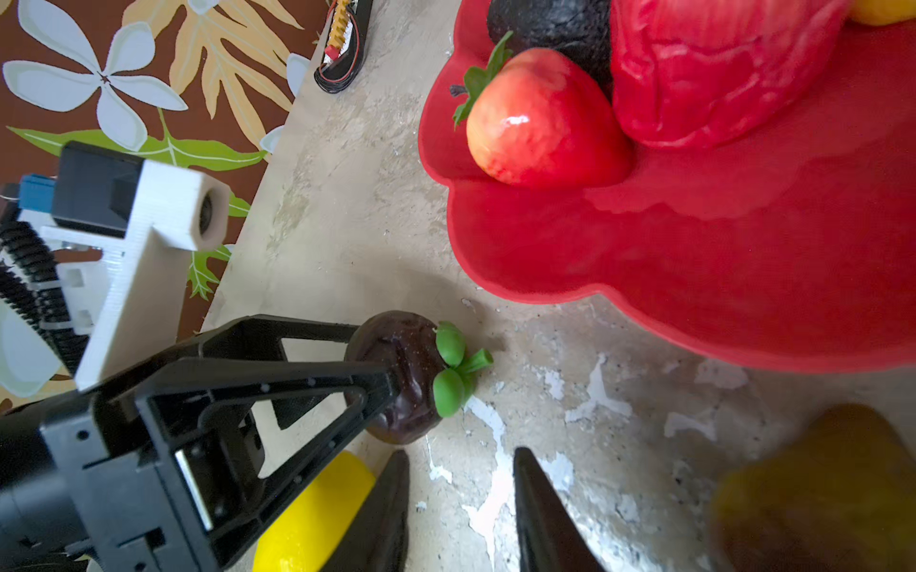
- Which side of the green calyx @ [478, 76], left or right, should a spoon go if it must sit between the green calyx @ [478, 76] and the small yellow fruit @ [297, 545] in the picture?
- Left.
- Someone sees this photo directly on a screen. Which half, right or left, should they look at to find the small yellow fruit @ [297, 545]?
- Left.
